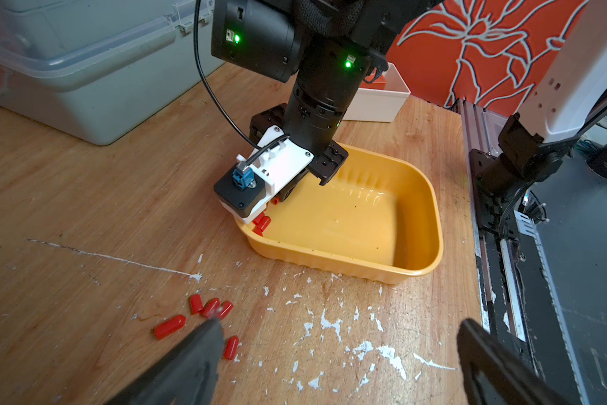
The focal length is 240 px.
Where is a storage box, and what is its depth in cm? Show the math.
Pixel: (376, 105)
Edge pixels: (365, 120), (397, 71)
Span in the image = √((397 - 365)² + (120 - 71)²) = 59 px
True span ≈ 12.8 cm
Depth = focal length · true span / span in the image = 240 · 12.8 / 59 = 52.1 cm
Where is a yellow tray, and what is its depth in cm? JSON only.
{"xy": [359, 226], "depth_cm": 34.8}
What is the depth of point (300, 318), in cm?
26.2
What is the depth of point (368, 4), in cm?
16.1
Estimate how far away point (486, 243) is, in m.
0.389
